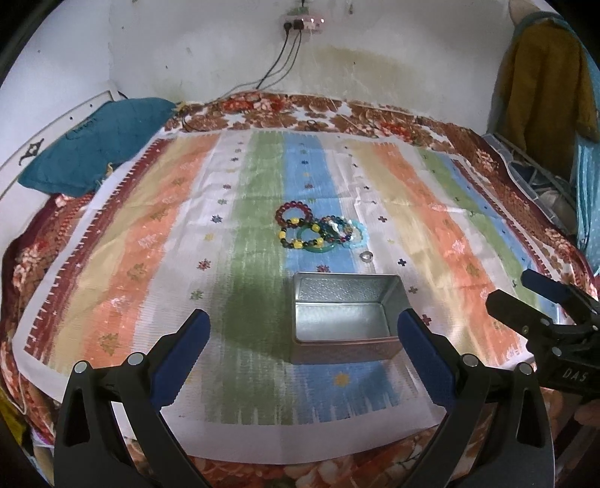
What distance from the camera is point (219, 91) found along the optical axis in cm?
82.7

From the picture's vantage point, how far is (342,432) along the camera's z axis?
0.186 m

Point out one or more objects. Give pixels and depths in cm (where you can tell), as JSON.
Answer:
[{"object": "pale blue bead bracelet", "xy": [356, 234]}, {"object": "green bangle", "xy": [323, 249]}, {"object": "striped cloth", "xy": [431, 210], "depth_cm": 51.0}, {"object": "dark red bead bracelet", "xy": [293, 213]}, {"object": "multicolour bead bracelet", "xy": [337, 229]}, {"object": "small silver ring", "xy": [365, 256]}]

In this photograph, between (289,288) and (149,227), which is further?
(149,227)

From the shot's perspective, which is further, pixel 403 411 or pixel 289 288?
pixel 289 288

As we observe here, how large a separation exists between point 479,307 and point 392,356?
0.738ft

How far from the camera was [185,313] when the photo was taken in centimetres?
27.4

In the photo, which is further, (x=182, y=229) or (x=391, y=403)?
(x=182, y=229)

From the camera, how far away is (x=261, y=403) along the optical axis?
209 millimetres

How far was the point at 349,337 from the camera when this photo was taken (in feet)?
0.939

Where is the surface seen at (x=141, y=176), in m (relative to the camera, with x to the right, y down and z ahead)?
(-0.456, -0.201, 0.507)

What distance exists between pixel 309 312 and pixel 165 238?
285mm

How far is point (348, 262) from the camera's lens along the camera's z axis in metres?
0.378

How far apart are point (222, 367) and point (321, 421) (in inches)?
5.06

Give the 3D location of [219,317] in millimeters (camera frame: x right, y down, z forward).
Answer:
(-110, 91, 278)

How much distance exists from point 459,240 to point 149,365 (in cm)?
57.3

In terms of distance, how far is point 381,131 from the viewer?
0.824 metres

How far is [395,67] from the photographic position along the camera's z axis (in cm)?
77.1
